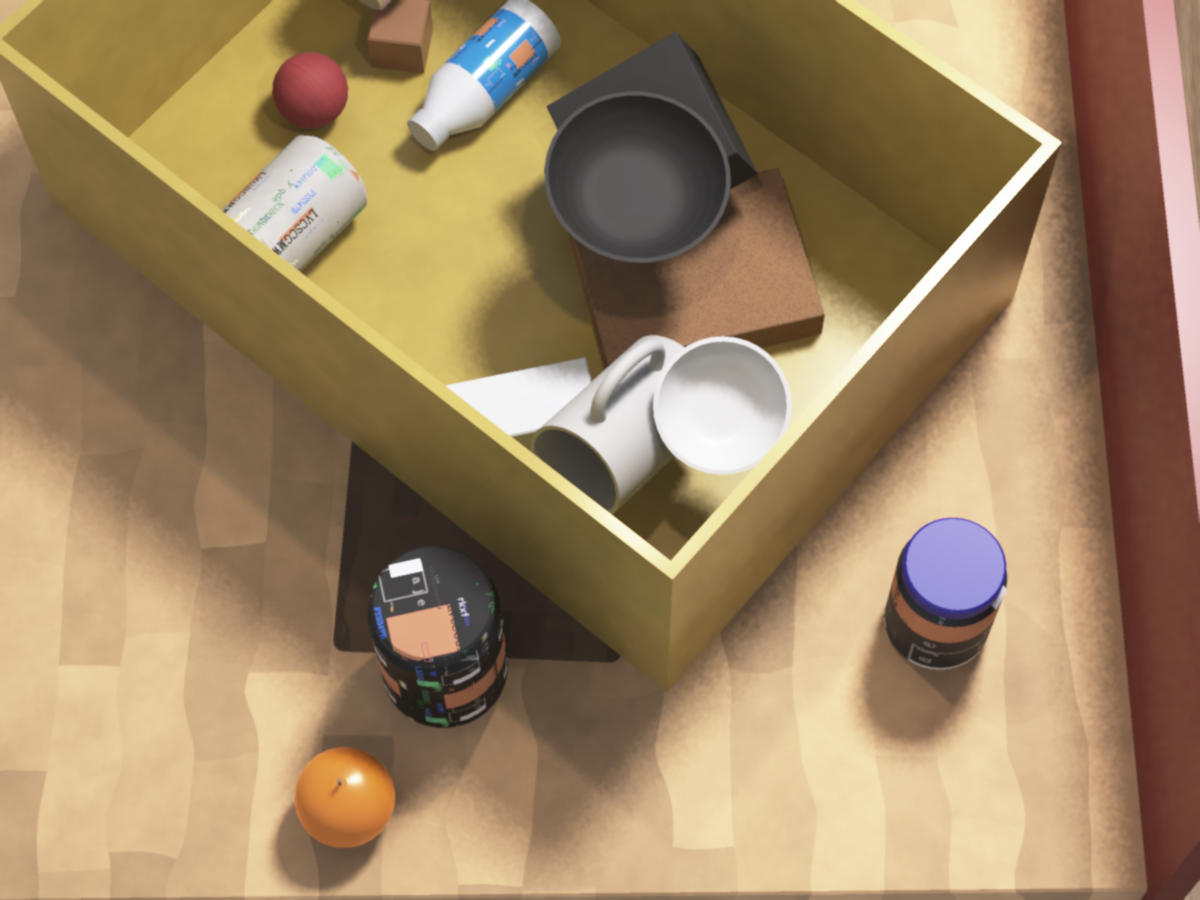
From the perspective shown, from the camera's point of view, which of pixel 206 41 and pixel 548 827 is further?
pixel 206 41

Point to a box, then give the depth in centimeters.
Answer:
[711,281], 186.2 centimeters

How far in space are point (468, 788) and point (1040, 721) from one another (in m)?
0.393

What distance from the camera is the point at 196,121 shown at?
1.957 m

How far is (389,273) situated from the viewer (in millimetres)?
1904

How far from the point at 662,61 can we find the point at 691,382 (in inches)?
9.39

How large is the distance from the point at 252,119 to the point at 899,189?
49.1cm

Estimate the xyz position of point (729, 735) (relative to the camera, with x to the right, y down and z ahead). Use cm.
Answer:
(8.8, 19.5, 176.3)

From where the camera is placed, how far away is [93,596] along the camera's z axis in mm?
1807

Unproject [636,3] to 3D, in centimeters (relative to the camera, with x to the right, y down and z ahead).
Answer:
(2.7, -33.6, 194.4)

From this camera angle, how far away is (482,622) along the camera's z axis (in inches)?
65.01

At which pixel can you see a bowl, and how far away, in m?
(637, 177), 1.801 m

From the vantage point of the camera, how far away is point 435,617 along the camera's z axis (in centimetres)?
165.3

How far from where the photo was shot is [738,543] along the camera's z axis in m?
1.661

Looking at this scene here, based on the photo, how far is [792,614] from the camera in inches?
70.76

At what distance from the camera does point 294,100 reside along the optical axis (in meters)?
1.909

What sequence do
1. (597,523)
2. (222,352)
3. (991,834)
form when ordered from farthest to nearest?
1. (222,352)
2. (991,834)
3. (597,523)

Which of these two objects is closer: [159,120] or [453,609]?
[453,609]

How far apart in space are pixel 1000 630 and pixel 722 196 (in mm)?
357
